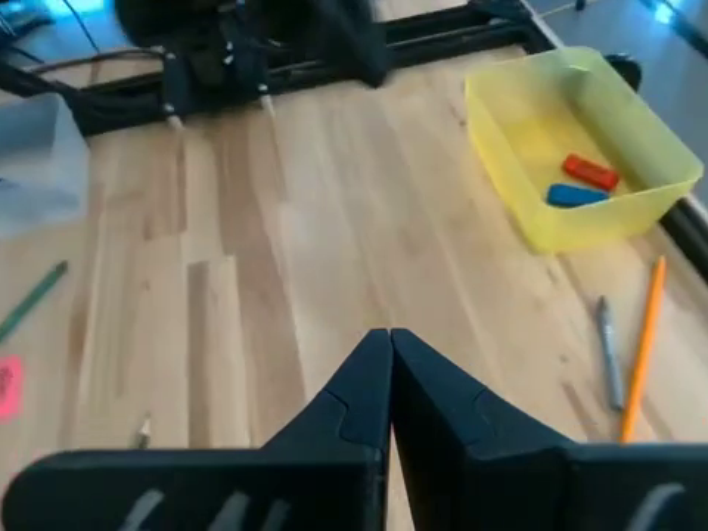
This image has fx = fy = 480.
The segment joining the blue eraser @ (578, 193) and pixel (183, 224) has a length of 37.0 cm.
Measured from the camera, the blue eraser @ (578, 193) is 43.0 cm away.
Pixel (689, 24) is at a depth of 205.1 cm.
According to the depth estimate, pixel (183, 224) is 46.3 cm from the camera.
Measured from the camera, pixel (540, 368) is 34.9 cm away.
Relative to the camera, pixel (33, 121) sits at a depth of 49.8 cm.
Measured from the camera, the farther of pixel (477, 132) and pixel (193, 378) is pixel (477, 132).
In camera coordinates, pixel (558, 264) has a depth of 39.8 cm.
